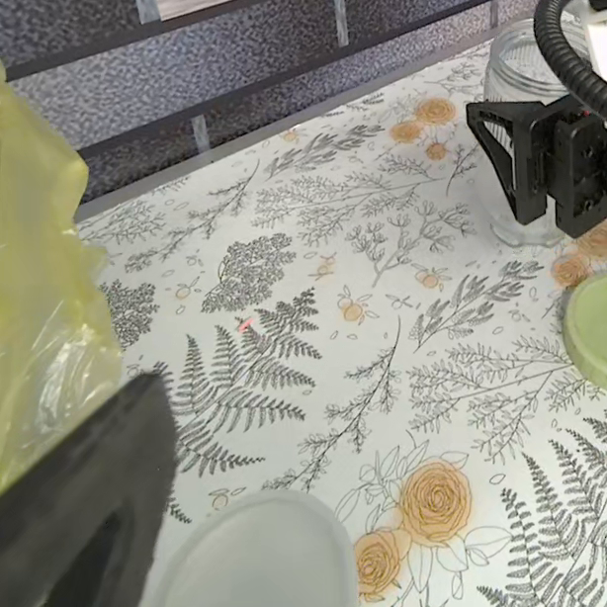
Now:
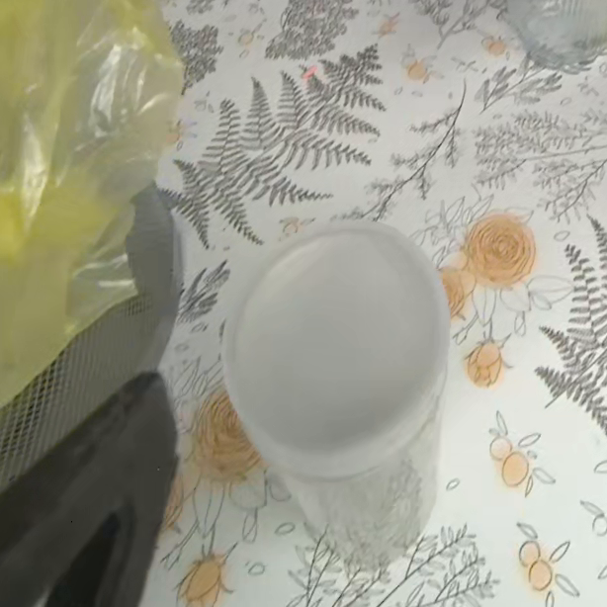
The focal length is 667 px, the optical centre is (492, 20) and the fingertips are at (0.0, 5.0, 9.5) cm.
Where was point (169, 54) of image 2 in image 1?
[110, 339]
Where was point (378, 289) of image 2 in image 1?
[294, 562]
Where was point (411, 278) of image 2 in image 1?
[328, 556]
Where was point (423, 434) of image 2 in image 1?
out of view
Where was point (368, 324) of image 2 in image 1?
out of view
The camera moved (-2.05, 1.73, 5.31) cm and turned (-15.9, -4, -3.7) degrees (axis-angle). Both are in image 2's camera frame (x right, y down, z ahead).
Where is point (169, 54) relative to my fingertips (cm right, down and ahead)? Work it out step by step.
Match in image 1: (110, 339)
Lens distortion: small, but non-square pixels can throw off triangulation
Depth ≈ 18.1 cm
Right of the camera = (x − centre x) × depth ÷ focal length = (169 − 492) × 18.1 ÷ 667 = -8.8 cm
Down from the camera = (y − centre y) × depth ÷ focal length = (54 − 20) × 18.1 ÷ 667 = 0.9 cm
Offset = (right, down, depth) − fingertips = (-8.8, 0.9, 18.1) − (0.0, 5.0, 9.5) = (-8.8, -4.1, 8.6) cm
Would the fingertips close on that exact spot? no
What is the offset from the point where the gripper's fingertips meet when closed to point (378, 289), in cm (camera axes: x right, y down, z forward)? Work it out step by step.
Match in image 1: (294, 562)
Lens distortion: small, but non-square pixels can throw off triangulation
Depth ≈ 17.1 cm
Right of the camera ≈ -2.9 cm
Down from the camera ≈ 6.5 cm
Offset = (right, down, depth) − fingertips = (-2.9, 6.5, 17.1) − (0.0, 5.0, 9.5) = (-2.9, 1.5, 7.6) cm
Would the fingertips close on that exact spot? no
